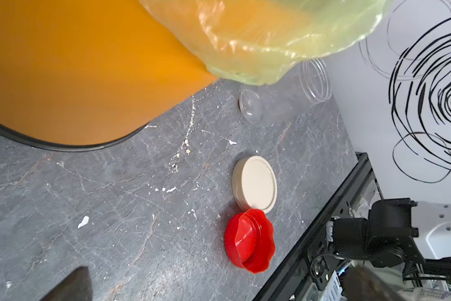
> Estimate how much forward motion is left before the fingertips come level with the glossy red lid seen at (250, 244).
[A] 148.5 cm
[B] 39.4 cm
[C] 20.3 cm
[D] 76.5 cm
C
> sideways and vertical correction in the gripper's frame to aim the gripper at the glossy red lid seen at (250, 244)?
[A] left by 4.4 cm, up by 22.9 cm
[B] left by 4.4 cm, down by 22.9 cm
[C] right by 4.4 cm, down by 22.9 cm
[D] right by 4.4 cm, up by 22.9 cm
C
